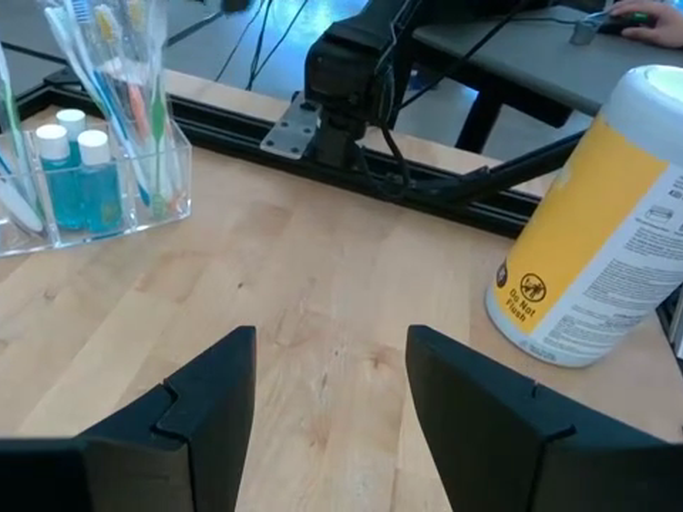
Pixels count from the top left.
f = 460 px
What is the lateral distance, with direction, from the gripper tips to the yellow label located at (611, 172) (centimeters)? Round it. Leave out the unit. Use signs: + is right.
20
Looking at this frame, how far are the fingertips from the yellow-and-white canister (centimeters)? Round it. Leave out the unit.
28
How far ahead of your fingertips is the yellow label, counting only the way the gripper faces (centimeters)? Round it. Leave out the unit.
20
